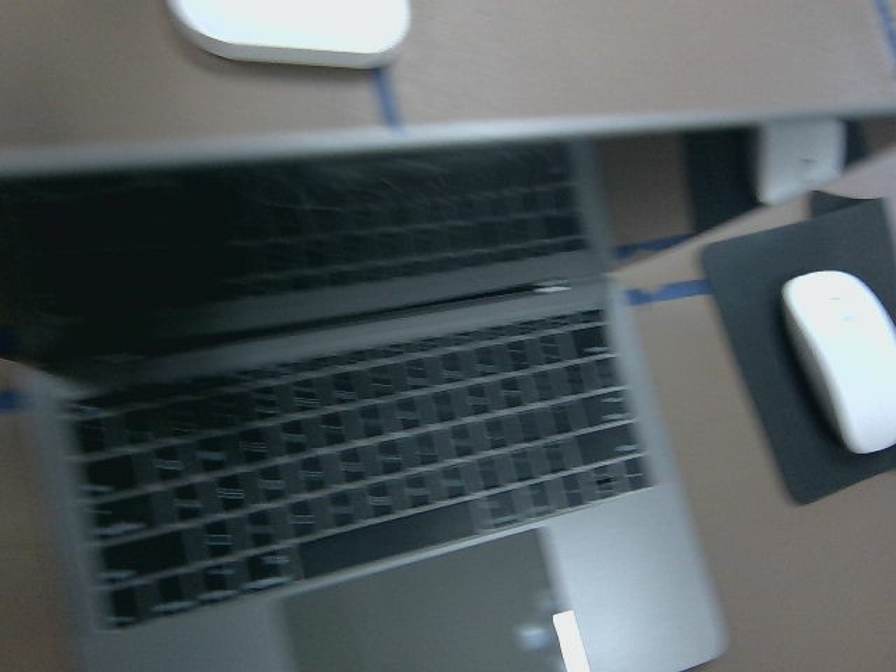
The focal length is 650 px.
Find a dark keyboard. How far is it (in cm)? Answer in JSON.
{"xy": [244, 482], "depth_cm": 30.6}
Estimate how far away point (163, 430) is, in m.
0.30
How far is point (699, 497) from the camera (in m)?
0.37
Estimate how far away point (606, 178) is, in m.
0.20
